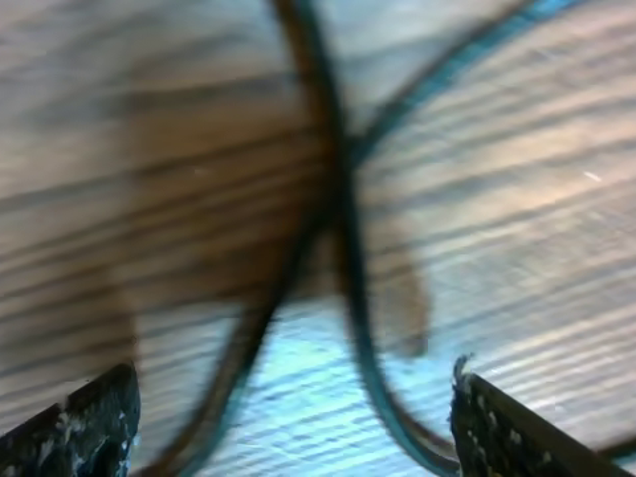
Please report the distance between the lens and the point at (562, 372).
About 0.116 meters
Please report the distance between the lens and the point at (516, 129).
About 0.093 meters
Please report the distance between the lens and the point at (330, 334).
About 0.103 meters
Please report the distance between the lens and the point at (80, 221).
About 0.086 meters
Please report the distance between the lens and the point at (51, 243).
About 0.086 meters
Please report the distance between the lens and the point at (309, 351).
About 0.103 meters
